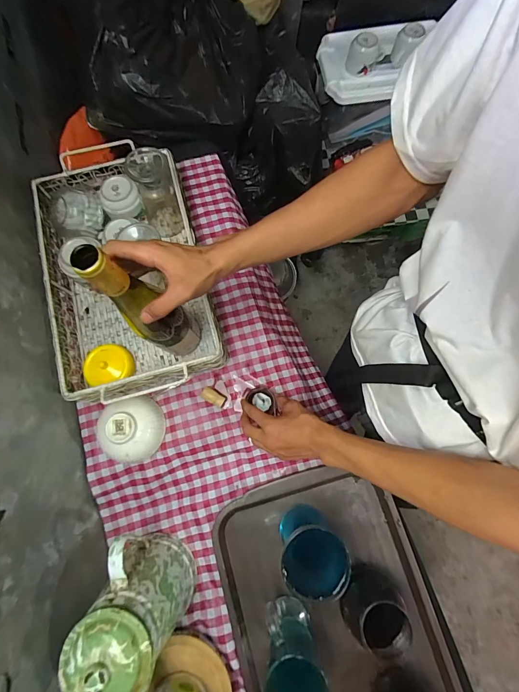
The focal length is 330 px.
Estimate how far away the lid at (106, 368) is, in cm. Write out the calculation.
Endpoints: (82, 367), (136, 367)
Real span: about 9.1 cm
Span in pixels = 136 - 82 = 54 px
Distance = focal length * real span / span in pixels = 330 * 9.1 / 54 = 55.6 cm
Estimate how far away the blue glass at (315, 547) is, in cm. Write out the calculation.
Endpoints: (310, 505), (310, 601)
Real span: about 14.3 cm
Span in pixels = 601 - 505 = 96 px
Distance = focal length * real span / span in pixels = 330 * 14.3 / 96 = 49.2 cm
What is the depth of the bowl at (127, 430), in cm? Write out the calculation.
Endpoints: (96, 430), (165, 430)
Real span: about 11.2 cm
Span in pixels = 165 - 96 = 69 px
Distance = focal length * real span / span in pixels = 330 * 11.2 / 69 = 53.6 cm
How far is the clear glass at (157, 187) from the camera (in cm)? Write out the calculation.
Endpoints: (136, 148), (177, 235)
Real span: about 16.7 cm
Span in pixels = sqrt((177 - 136)^2 + (235 - 148)^2) = 96 px
Distance = focal length * real span / span in pixels = 330 * 16.7 / 96 = 57.4 cm
